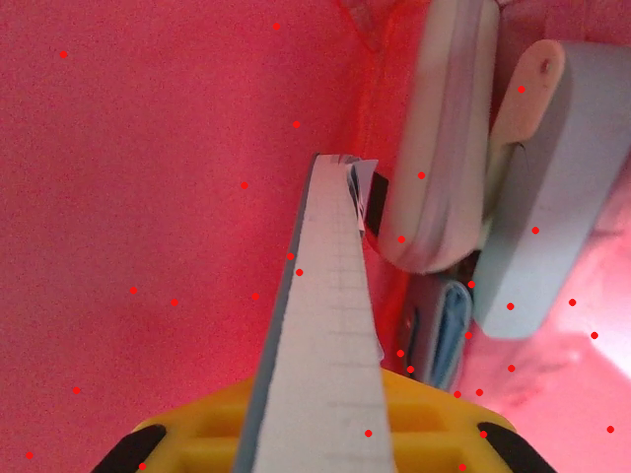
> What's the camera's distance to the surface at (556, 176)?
About 16.4 centimetres.
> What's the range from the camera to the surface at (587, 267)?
About 18.0 centimetres.
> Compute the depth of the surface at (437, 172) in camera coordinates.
About 19.3 centimetres.
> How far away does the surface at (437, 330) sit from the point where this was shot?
About 23.4 centimetres.
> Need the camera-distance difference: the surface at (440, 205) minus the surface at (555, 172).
About 3.1 centimetres.
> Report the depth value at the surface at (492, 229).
About 19.7 centimetres.
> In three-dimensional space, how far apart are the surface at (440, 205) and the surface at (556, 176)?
About 5.2 centimetres.
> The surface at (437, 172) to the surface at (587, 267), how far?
About 8.3 centimetres.
